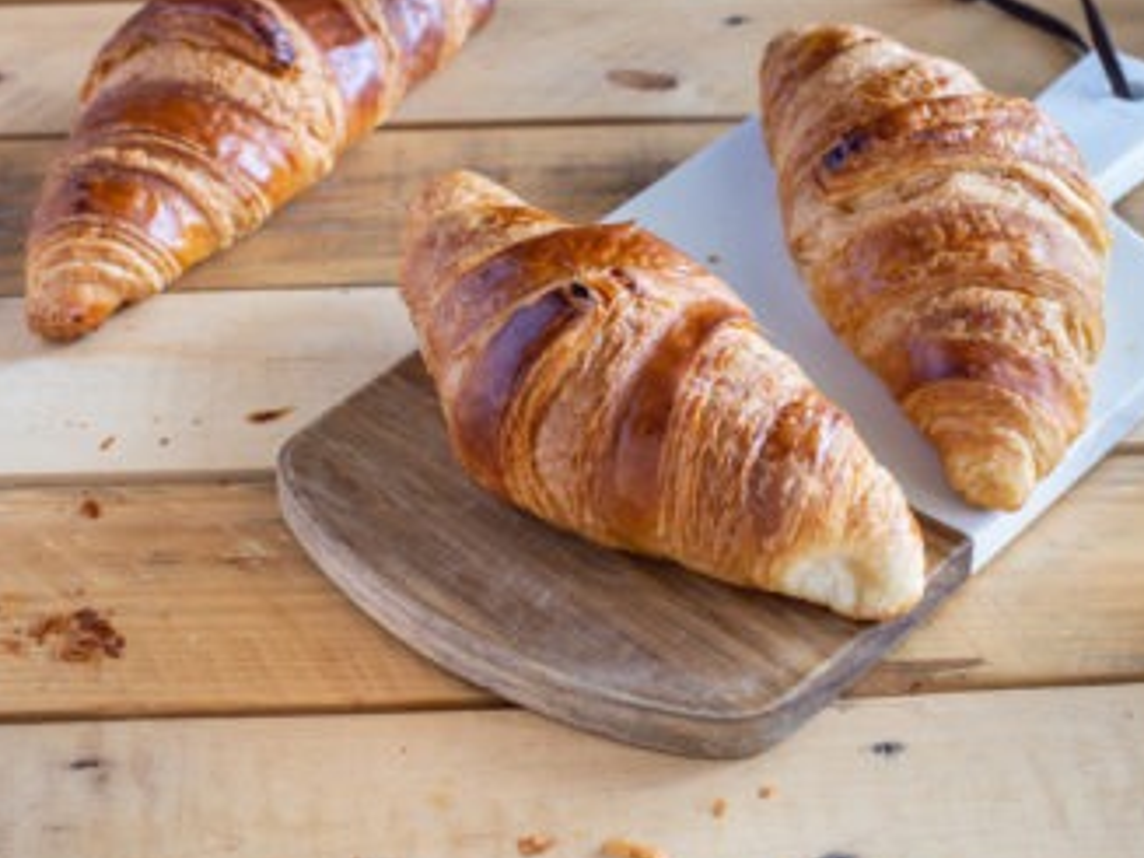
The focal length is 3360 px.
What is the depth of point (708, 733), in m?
0.789
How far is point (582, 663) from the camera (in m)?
0.797
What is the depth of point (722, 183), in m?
0.934
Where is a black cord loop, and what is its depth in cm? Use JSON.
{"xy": [1023, 12], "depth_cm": 101.8}
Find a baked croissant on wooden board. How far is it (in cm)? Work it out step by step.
Position in the image: (645, 404)
Edges: (407, 236), (918, 597)
Size in pixels = √((918 - 407)² + (597 - 236)²) = 626 px
Actual size ≈ 15.1 cm
Distance = focal length · actual size / size in pixels = 3360 · 15.1 / 626 = 81.0 cm
